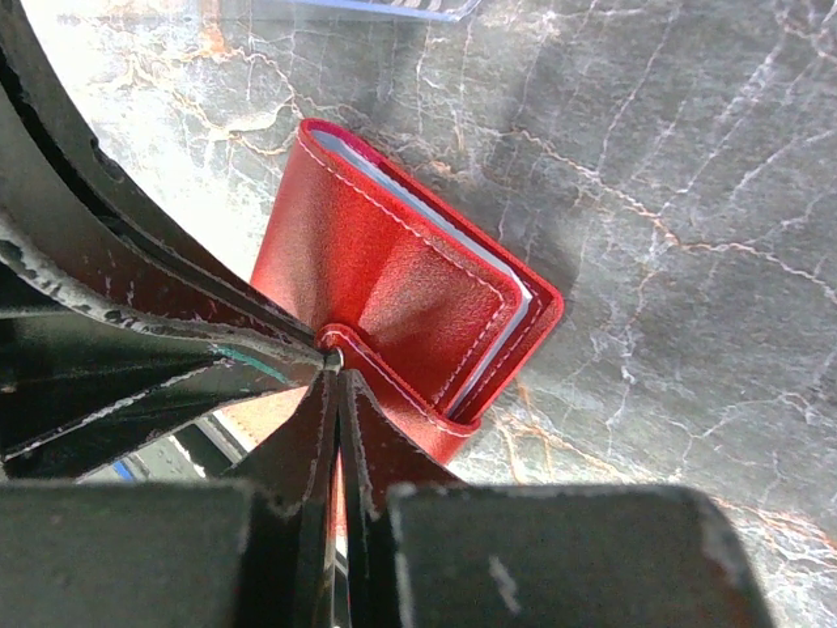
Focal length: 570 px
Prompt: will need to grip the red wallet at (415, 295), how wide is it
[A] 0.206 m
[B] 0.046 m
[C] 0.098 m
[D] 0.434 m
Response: B

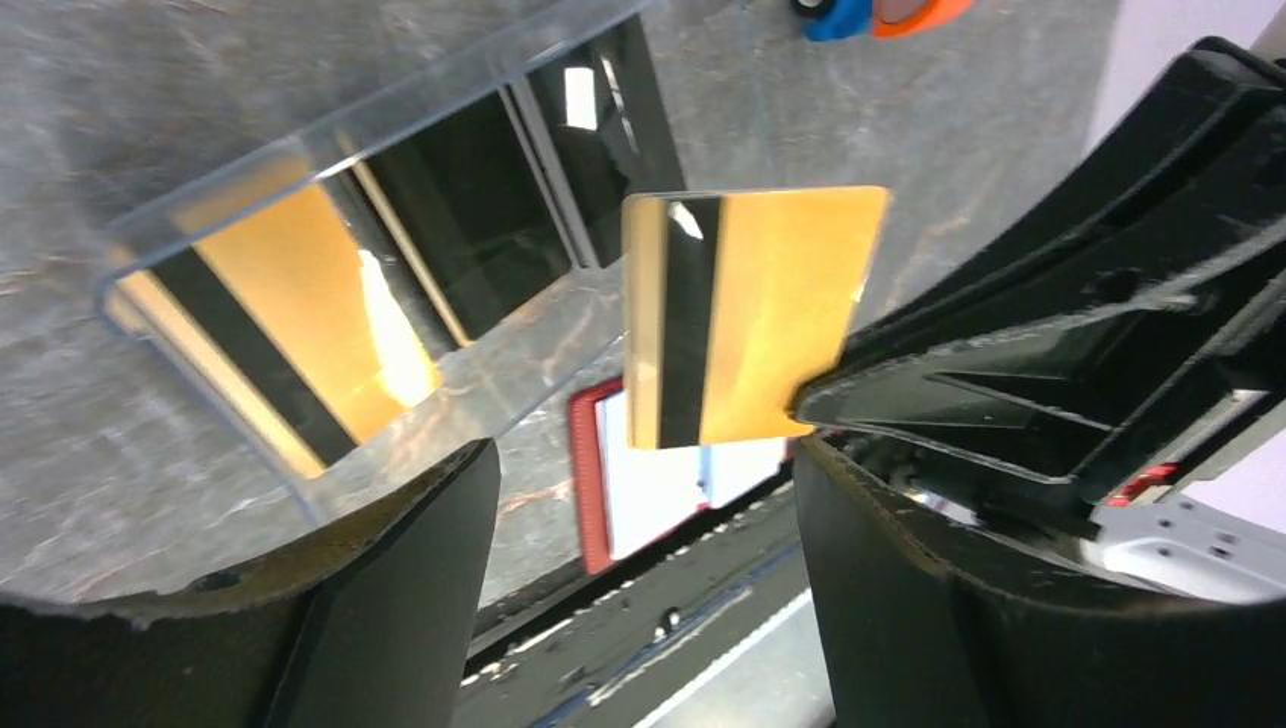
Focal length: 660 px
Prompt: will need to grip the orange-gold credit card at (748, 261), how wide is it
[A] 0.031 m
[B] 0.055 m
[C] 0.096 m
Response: B

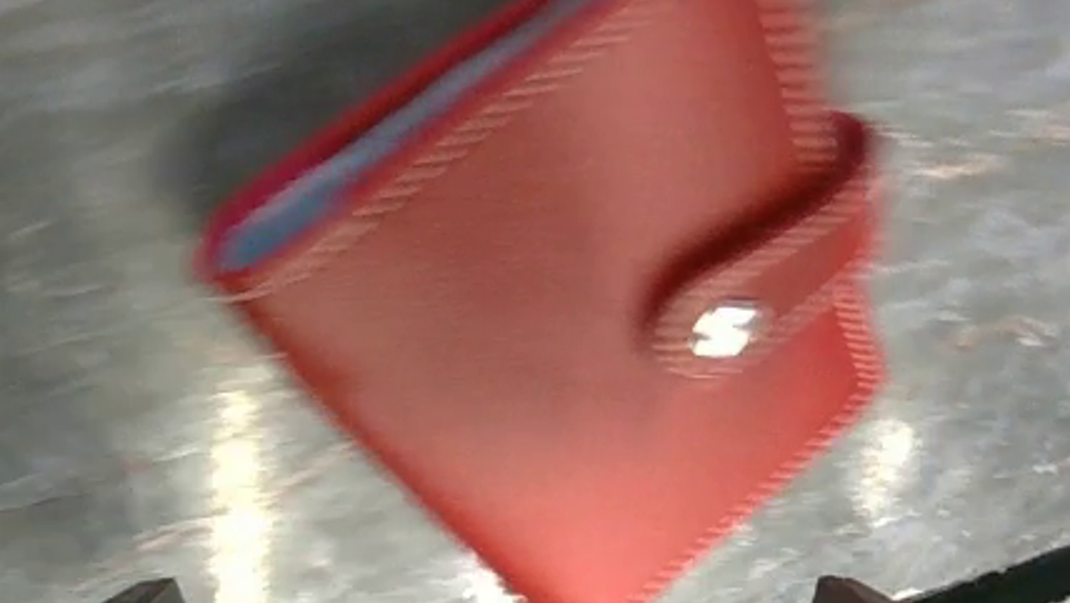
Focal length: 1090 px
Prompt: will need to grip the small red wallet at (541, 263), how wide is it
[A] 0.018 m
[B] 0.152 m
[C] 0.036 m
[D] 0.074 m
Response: D

